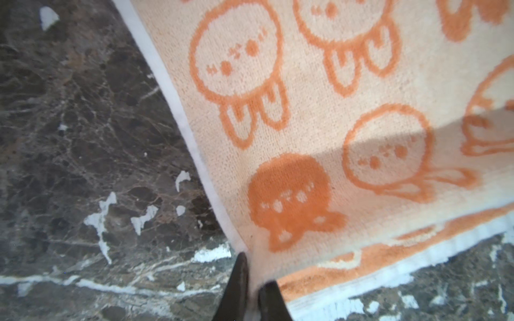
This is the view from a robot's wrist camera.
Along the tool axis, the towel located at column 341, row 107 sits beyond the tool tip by 0.033 metres.
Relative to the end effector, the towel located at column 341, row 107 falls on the right.
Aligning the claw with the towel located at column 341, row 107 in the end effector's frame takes 0.048 metres right and 0.069 metres up.
